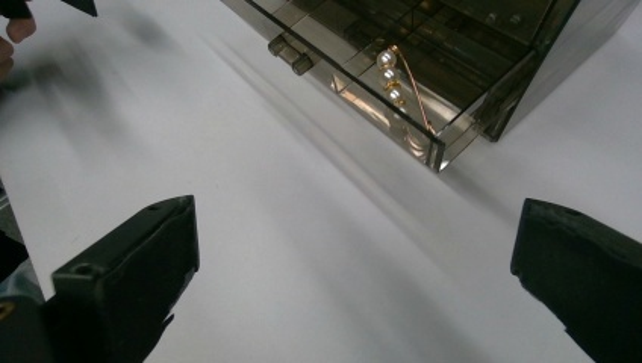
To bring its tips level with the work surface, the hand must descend 3.5 inches.
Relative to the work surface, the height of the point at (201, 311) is 0.0 inches.
